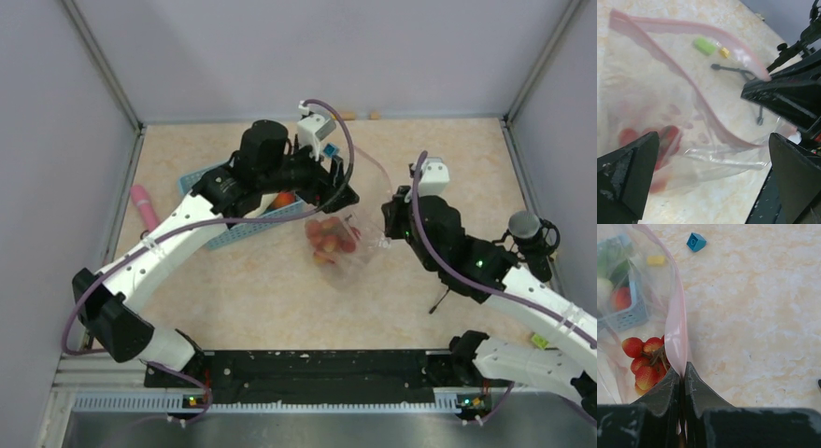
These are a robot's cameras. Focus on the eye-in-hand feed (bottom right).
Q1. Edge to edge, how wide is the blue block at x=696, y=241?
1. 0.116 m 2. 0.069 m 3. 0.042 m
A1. 3.

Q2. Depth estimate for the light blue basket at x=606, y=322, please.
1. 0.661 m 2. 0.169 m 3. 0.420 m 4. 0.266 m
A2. 3.

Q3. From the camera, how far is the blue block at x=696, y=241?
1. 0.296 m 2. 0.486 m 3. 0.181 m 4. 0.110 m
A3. 2.

